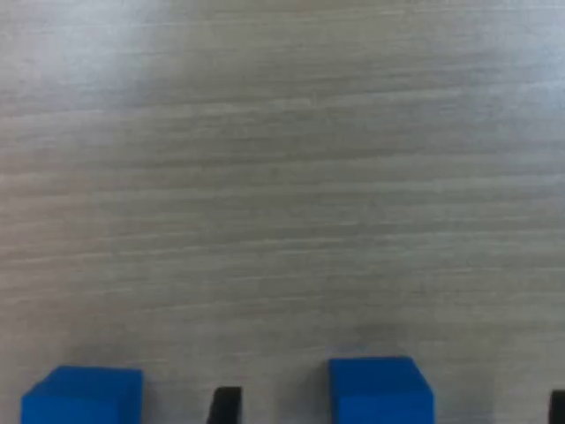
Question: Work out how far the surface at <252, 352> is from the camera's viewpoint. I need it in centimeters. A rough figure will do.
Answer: 17 cm.

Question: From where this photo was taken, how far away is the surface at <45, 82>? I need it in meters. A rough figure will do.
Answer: 0.16 m.

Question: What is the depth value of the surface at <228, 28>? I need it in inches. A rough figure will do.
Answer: 6 in.

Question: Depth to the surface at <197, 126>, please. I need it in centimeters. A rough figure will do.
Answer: 16 cm.

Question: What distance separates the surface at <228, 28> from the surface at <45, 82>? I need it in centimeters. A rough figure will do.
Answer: 6 cm.

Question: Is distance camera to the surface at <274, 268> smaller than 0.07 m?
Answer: Nope.

